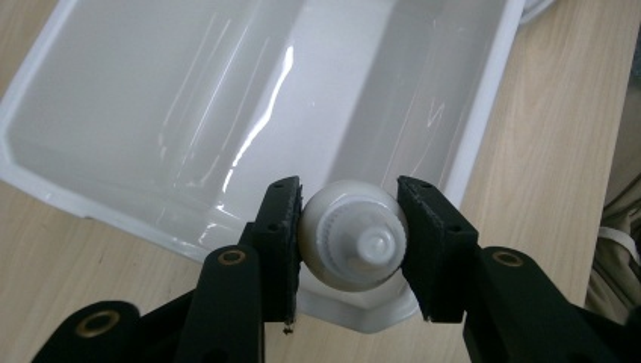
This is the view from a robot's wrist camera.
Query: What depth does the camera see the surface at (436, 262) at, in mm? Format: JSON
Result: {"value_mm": 76}
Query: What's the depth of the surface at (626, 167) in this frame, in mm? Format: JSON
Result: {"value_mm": 343}
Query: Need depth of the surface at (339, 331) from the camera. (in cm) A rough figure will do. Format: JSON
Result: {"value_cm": 23}
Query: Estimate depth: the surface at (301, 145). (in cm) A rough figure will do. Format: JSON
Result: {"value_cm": 26}
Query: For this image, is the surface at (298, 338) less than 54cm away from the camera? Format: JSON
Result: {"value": true}
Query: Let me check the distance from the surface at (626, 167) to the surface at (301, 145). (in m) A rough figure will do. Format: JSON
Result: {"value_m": 0.35}
